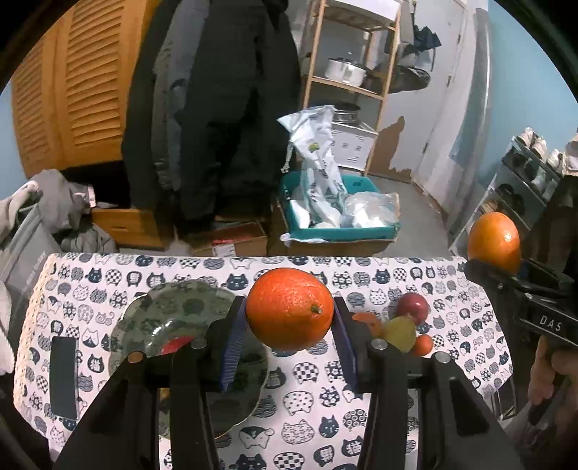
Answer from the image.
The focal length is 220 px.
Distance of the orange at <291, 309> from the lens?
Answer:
9.5cm
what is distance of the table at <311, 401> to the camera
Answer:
25.1cm
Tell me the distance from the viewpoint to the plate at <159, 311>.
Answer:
32.7cm
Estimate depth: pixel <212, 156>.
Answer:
48.8cm
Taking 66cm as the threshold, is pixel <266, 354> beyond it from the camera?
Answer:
no
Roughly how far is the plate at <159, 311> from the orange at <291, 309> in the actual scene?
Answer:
33.5cm
